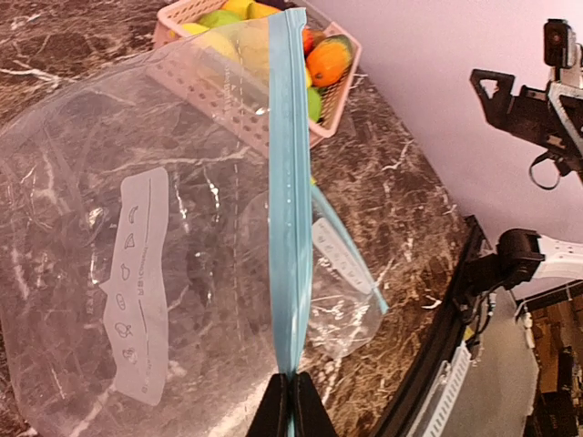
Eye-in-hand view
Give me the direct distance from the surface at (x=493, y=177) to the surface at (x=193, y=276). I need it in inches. 26 inches
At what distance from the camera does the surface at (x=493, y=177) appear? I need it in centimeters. 59 centimeters
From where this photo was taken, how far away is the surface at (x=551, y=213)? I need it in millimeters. 526 millimeters
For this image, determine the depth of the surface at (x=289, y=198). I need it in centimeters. 9 centimeters
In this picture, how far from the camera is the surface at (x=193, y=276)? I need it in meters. 0.25 meters
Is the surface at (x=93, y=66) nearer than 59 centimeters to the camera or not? Yes
